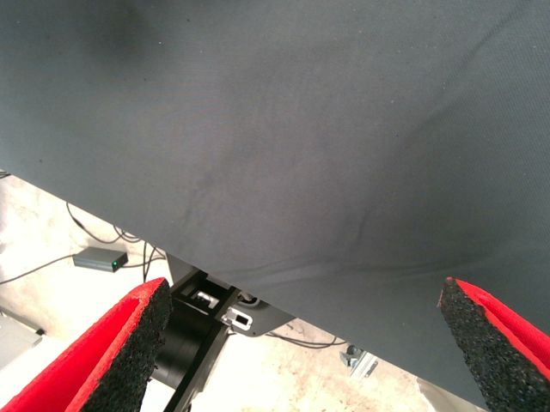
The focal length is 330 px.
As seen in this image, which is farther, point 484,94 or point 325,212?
point 325,212

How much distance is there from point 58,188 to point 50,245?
1.597 metres

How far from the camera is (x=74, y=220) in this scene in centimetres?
147.2

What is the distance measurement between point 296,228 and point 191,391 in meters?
0.363

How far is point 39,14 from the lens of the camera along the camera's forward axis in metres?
0.223

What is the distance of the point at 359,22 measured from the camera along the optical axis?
0.176 m

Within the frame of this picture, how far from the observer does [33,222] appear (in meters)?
1.551

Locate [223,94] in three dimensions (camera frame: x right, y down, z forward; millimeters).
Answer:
(-35, -75, 210)

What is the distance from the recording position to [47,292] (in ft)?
5.586

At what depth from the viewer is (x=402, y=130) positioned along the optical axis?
0.191 m

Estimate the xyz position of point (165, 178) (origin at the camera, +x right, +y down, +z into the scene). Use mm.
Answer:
(-82, -25, 243)

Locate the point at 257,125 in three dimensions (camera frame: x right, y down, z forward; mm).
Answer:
(-13, -55, 212)

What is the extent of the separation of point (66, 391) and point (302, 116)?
177mm

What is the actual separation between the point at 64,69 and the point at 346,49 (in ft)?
0.645

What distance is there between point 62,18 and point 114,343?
24.3 centimetres

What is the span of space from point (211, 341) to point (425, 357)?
0.364 meters

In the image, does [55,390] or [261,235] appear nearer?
[55,390]

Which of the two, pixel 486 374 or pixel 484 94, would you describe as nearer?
pixel 486 374

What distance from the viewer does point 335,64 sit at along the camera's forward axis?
187mm

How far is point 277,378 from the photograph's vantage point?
4.945ft

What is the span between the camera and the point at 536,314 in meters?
0.210

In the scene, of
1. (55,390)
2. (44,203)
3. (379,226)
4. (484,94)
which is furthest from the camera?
(44,203)

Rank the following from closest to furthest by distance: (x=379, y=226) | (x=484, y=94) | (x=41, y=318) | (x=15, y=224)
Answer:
(x=484, y=94) → (x=379, y=226) → (x=15, y=224) → (x=41, y=318)
